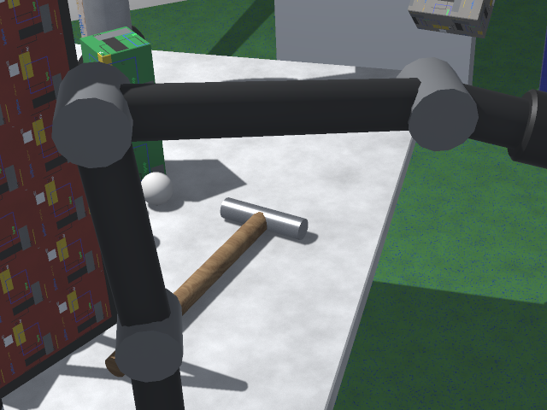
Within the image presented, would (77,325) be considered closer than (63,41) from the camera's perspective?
No

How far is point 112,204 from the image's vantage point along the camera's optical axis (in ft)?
2.22

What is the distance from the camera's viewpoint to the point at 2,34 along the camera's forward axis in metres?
0.66

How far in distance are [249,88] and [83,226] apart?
20.0 centimetres

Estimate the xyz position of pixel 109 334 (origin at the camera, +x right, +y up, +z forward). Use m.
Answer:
(-0.175, -0.139, 1.005)

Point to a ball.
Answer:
[156,188]

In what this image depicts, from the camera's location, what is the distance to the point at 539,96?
0.73m

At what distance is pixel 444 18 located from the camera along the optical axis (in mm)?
1225

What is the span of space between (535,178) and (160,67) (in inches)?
47.41

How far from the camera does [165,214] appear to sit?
1198 mm

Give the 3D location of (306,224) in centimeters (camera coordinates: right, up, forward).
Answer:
(4.0, -2.3, 114.0)

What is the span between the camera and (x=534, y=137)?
719 mm

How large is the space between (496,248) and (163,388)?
1504 mm

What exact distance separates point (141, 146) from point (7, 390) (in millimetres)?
498

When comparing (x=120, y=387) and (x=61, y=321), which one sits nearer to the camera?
(x=61, y=321)

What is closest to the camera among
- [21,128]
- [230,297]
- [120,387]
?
[21,128]

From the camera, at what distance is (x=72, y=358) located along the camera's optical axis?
97.6 centimetres

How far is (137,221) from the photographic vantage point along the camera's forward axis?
692 millimetres
